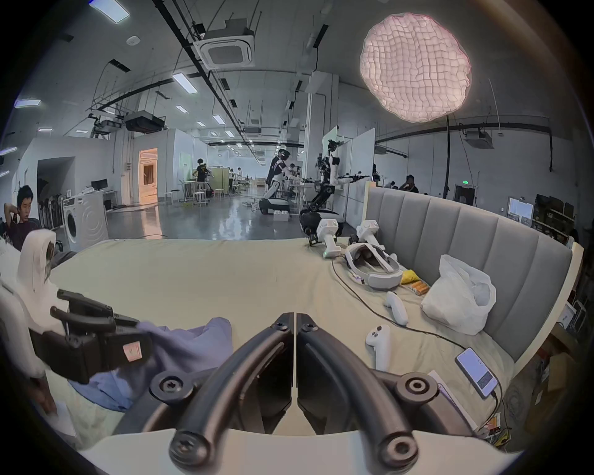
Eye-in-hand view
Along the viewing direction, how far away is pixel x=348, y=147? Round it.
Close to 324cm.
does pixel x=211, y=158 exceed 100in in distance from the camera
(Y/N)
Y
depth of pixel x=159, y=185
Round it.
I'd estimate 515cm.
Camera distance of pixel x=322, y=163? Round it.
The camera is 256cm from pixel x=322, y=163.
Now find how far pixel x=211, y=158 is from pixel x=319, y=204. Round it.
They're about 561cm apart.
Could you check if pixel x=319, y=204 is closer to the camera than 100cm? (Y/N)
N
